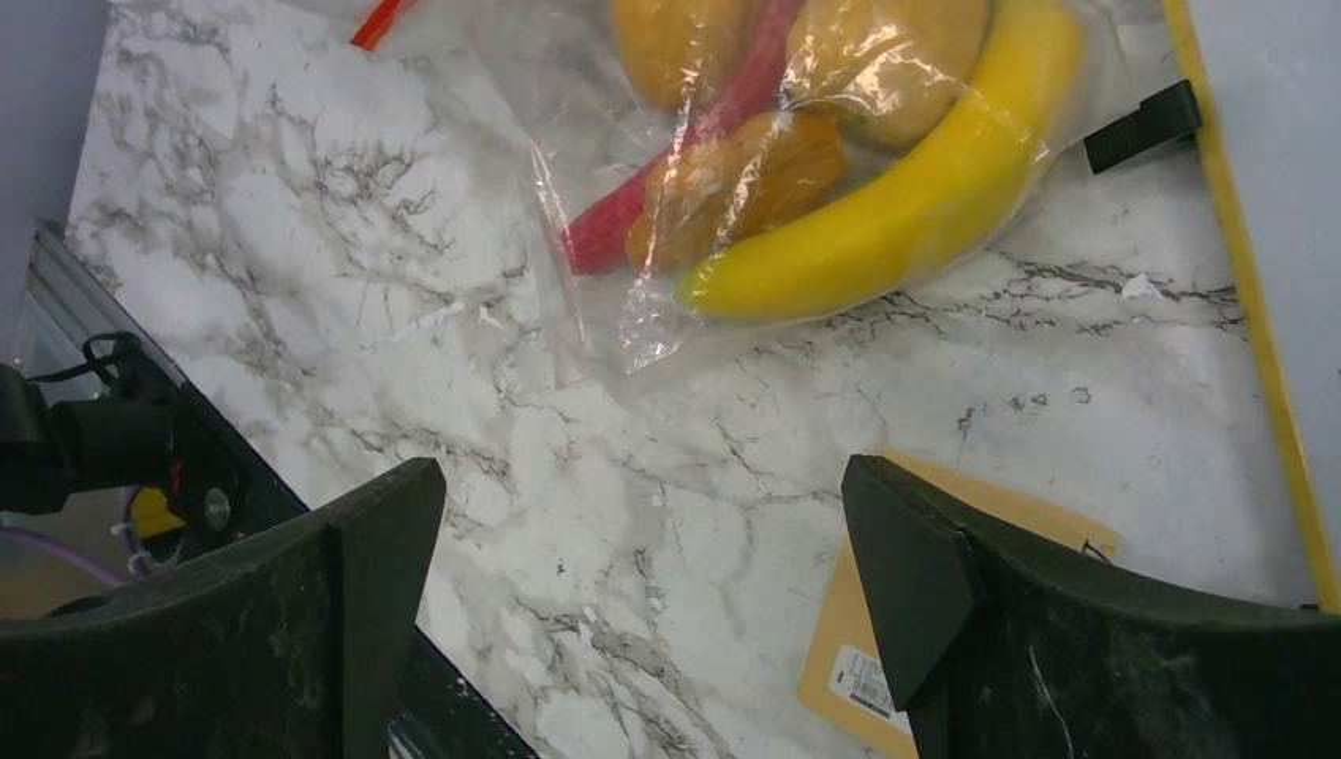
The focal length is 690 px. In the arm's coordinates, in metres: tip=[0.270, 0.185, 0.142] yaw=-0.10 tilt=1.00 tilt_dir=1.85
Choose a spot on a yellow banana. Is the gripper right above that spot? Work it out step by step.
Yellow banana: at (797, 272)
Going straight down, the gripper lands at: (826, 436)
Error right in the image ≈ 0.003 m
Error up in the image ≈ 0.057 m
Image right, in the arm's axes = (cos(yaw), sin(yaw)) = (cos(-0.10), sin(-0.10)) = (0.995, -0.100)
Image up, in the arm's axes = (-sin(yaw), cos(yaw)) = (0.100, 0.995)
Move = error right × image right + error up × image up = 0.003 × (0.995, -0.100) + 0.057 × (0.100, 0.995) = (0.009, 0.056) m
Target = tip + move = (0.270, 0.185) + (0.009, 0.056) = (0.279, 0.241) m
Length of the move = √(0.009² + 0.056²) = 0.057 m
Lined up (within 0.02 m)? 0.057 ≥ 0.02, so no
